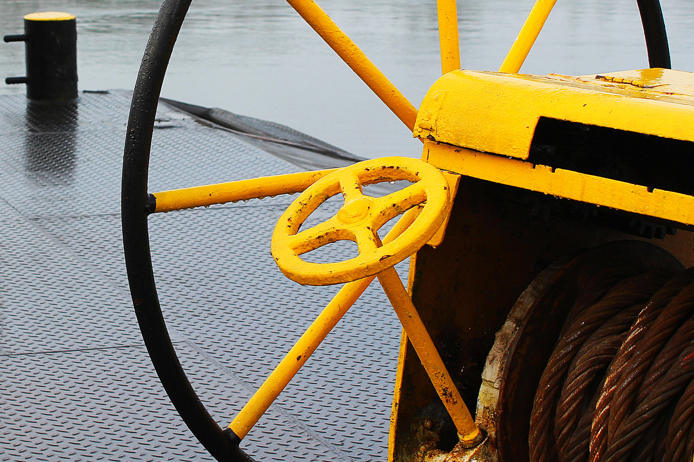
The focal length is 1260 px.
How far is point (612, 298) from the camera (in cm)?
189.6
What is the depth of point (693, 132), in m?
1.56
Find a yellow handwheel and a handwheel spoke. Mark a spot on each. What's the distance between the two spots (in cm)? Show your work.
Yellow handwheel: pixel (360, 220), depth: about 164.0 cm
Handwheel spoke: pixel (318, 236), depth: about 163.9 cm
Difference across the image: about 5.9 cm
Depth difference = 164.0 - 163.9 = 0.1 cm
Total distance = sqrt(difference across the image^2 + depth difference^2) = sqrt(5.9^2 + 0.1^2) = 5.9 cm
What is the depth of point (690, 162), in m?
1.78
